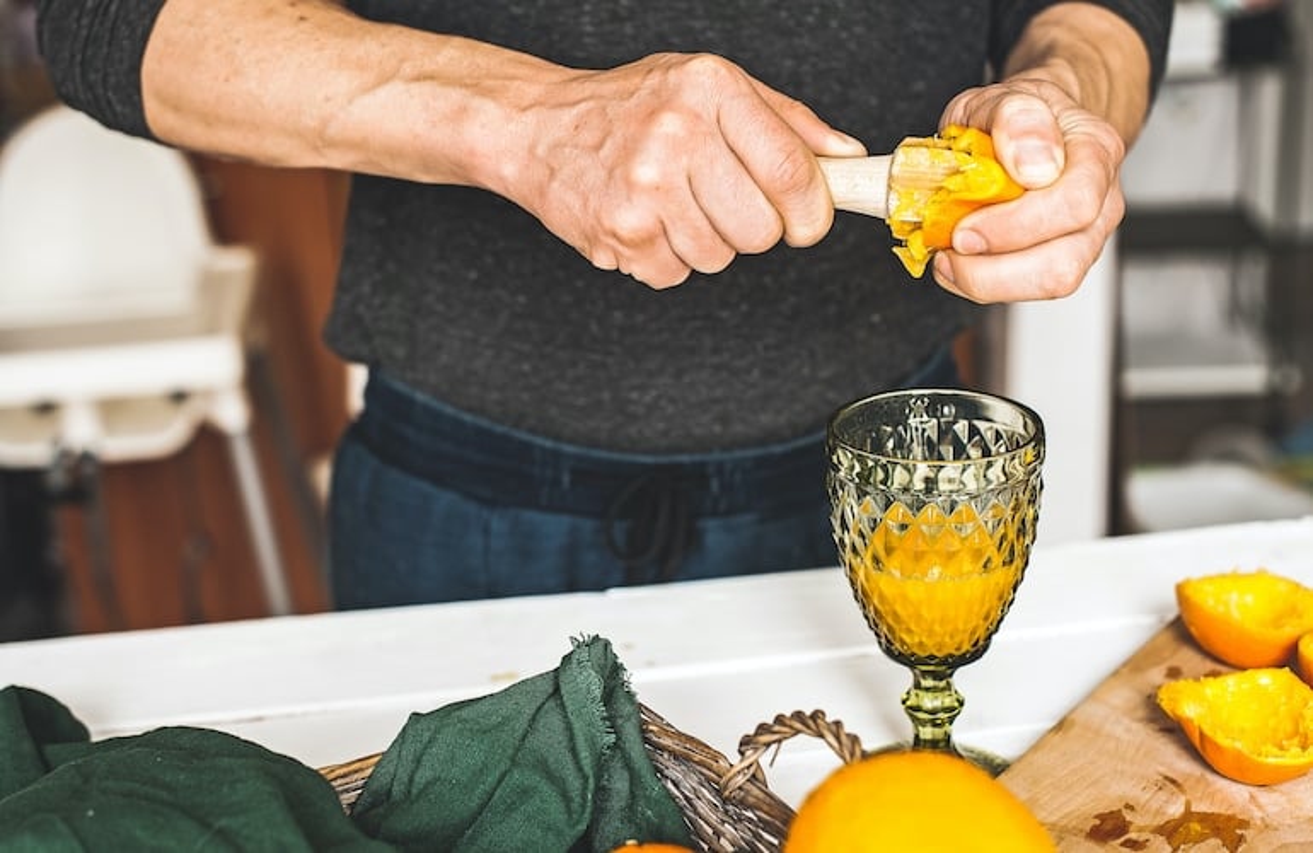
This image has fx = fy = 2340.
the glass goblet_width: 8.4 centimeters.
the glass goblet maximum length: 15.1 centimeters.
